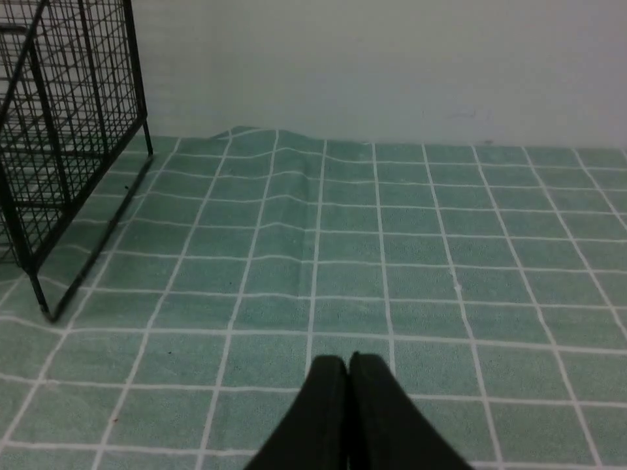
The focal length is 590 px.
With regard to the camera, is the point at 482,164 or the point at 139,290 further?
the point at 482,164

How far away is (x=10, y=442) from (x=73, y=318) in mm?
91

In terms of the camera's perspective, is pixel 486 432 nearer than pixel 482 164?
Yes

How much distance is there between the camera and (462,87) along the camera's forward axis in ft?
1.823

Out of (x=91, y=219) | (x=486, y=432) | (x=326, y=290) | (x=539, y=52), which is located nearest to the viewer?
(x=486, y=432)

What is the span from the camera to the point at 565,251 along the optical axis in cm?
42.9

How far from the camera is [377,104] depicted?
56.8cm

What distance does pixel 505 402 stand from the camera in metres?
0.311

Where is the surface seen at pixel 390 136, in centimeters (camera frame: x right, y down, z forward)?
(7.6, -9.8, 58.6)

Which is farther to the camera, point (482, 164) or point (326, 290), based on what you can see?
point (482, 164)

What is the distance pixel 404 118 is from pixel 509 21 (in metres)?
0.124

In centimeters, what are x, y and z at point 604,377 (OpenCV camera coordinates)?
(16.2, 7.9, 32.6)

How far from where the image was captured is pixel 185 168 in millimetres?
534

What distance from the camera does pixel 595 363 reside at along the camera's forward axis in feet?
1.097

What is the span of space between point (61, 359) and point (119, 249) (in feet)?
0.354

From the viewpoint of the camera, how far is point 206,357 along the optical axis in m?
0.338

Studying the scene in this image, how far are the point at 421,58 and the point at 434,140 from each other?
84 mm

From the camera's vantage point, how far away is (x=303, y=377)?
32.5 cm

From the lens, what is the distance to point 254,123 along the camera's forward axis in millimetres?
585

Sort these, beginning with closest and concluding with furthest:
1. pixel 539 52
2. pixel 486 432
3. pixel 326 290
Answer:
1. pixel 486 432
2. pixel 326 290
3. pixel 539 52

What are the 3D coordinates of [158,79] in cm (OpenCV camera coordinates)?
(-14.5, -14.6, 56.5)

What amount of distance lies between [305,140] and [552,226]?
24.5 cm

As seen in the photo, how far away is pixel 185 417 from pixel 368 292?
143 mm
